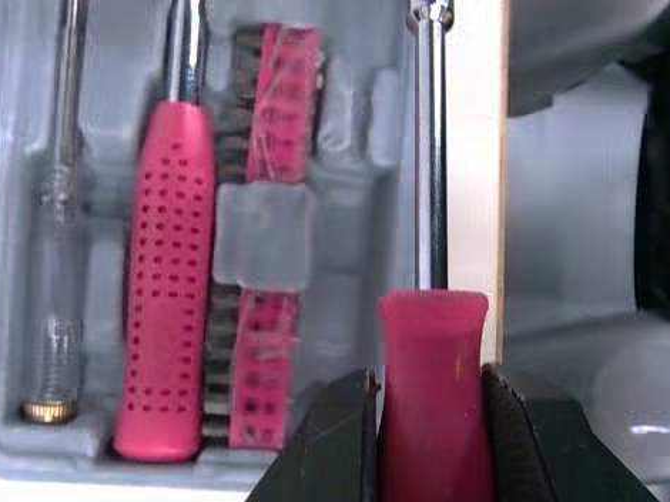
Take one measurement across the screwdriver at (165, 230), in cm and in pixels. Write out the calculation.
True span: about 2.1 cm
Edges: (133, 228), (211, 233)
Apparent span = sqrt((211 - 133)^2 + (233 - 228)^2) = 78 px
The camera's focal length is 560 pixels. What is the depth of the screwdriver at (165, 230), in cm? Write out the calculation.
Depth = focal length * true span / apparent span = 560 * 2.1 / 78 = 15.1 cm
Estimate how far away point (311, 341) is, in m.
0.17
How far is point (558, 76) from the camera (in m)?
0.34
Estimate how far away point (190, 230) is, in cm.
15.5
